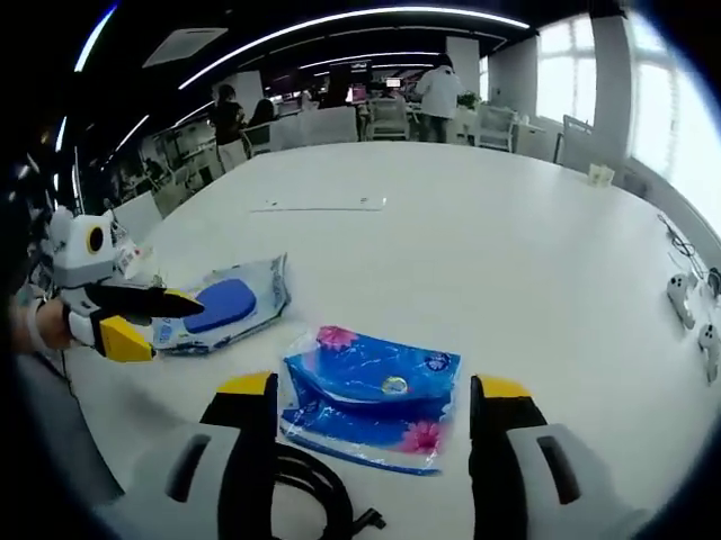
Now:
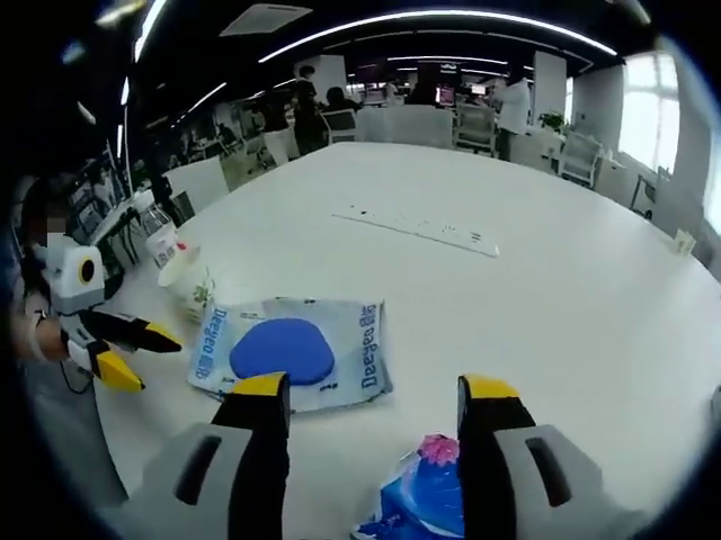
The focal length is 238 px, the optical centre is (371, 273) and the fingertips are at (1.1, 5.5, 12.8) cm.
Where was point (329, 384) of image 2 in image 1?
[251, 314]
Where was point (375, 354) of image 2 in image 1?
[280, 282]
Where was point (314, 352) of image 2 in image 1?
[241, 297]
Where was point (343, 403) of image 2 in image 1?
[260, 322]
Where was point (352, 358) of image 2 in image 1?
[267, 293]
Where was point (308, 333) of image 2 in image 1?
[235, 286]
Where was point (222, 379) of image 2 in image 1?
[179, 336]
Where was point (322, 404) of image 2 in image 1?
[246, 327]
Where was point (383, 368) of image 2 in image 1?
[285, 289]
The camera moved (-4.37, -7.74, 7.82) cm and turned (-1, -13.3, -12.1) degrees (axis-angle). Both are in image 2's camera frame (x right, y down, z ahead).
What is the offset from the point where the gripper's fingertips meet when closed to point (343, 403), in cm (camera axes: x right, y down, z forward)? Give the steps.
Match in image 1: (260, 322)
Lens distortion: too large to triangulate
Estimated depth: about 17.1 cm
Right of the camera: about -2.3 cm
Down from the camera: about 10.5 cm
From the fingertips = (right, down, depth) - fingertips = (-2.3, 10.5, 17.1) - (1.1, 5.5, 12.8) = (-3.4, 5.0, 4.3) cm
Between the fingers? no
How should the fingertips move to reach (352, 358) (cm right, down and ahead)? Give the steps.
Match in image 1: (267, 293)
Lens distortion: small
Without the rotation = (267, 293) rotated by (1, 13.3, 12.1) degrees = (326, 272)
Shift in y = 272 - 358 = -86 px
Pixels from centre = 272 - 273 = -1 px
Depth = (focal length * move down - pixels from centre * move ahead) / shift = (238 * (-7.74) - (-1) * 7.82) / (-86) = (-1842.12 - (-7.82)) / (-86) = -1834.3 / (-86) = 21.3 cm
Right of the camera: about -1.9 cm
Down from the camera: about 7.9 cm
From the fingertips = (right, down, depth) - fingertips = (-1.9, 7.9, 21.3) - (1.1, 5.5, 12.8) = (-3.0, 2.4, 8.5) cm
Between the fingers? no
